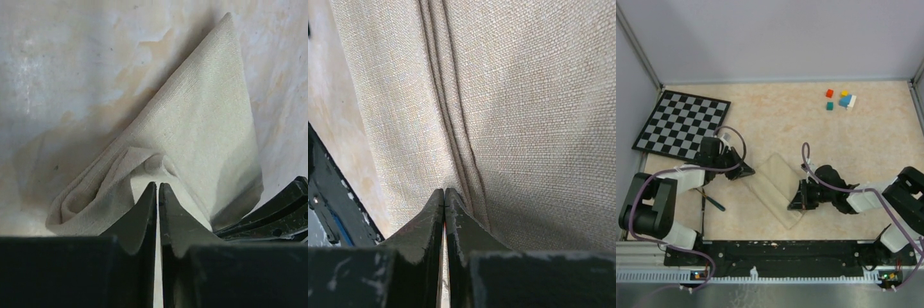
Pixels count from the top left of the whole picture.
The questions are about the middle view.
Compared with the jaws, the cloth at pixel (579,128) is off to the right.
